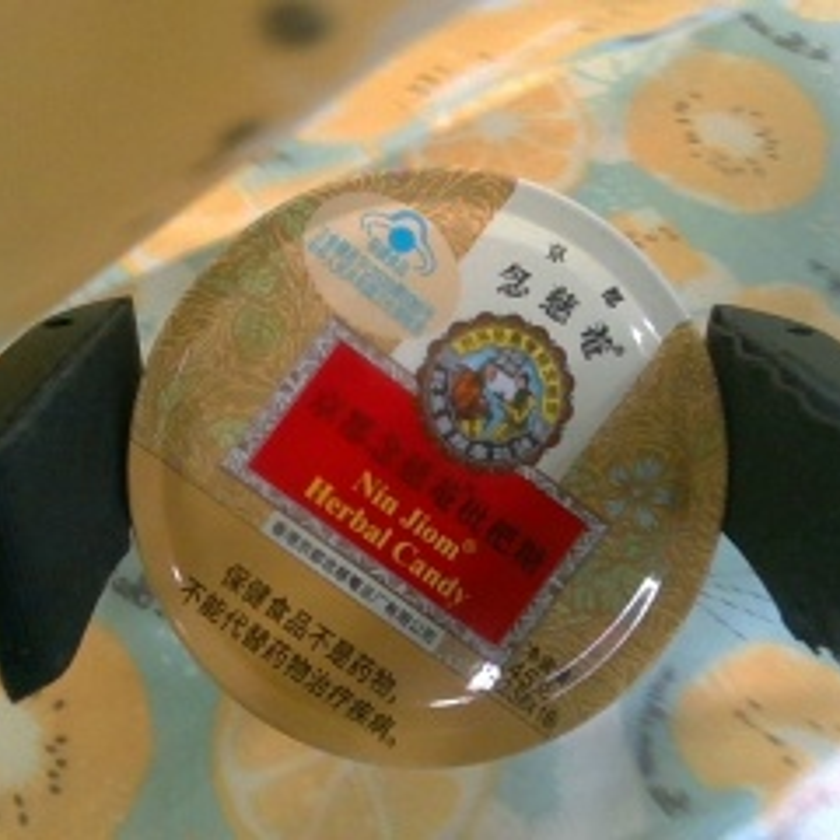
Width across the round candy tin, please.
A) 3.6 cm
B) 10.4 cm
C) 17.8 cm
D) 6.1 cm
D
Along the viewing direction, how far away is the round candy tin?
A) 27.6 cm
B) 7.7 cm
C) 14.6 cm
B
